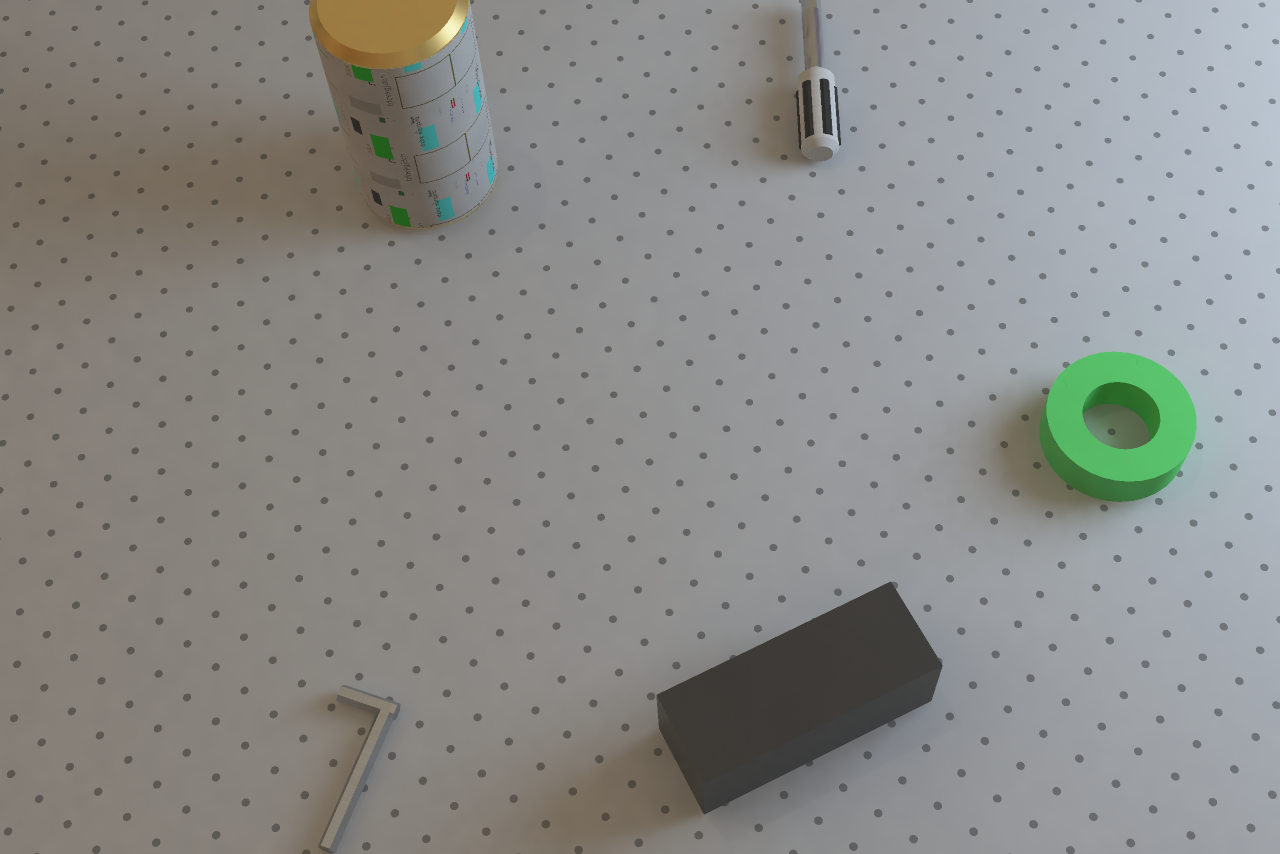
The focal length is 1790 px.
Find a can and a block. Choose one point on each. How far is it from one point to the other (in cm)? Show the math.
Can: pixel (409, 105), depth ≈ 74.4 cm
Block: pixel (797, 696), depth ≈ 67.2 cm
Offset across the image ≈ 28.1 cm
Depth offset = 74.4 - 67.2 = 7.2 cm
Straight-line distance = sqrt(offset across the image^2 + depth offset^2) = sqrt(28.1^2 + 7.2^2) = 29.0 cm
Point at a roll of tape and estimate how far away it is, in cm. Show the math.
Pixel: (1133, 393)
Opposite edges: (1049, 393), (1184, 460)
Apparent size = sqrt((1184 - 1049)^2 + (460 - 393)^2) = 151 px
Actual size ≈ 6.1 cm
Depth = focal length * actual size / apparent size = 1790 * 6.1 / 151 = 72.3 cm
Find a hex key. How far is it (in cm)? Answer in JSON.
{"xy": [362, 762], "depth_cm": 70.0}
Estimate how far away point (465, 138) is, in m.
0.78
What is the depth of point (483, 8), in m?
0.89
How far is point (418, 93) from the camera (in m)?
0.74
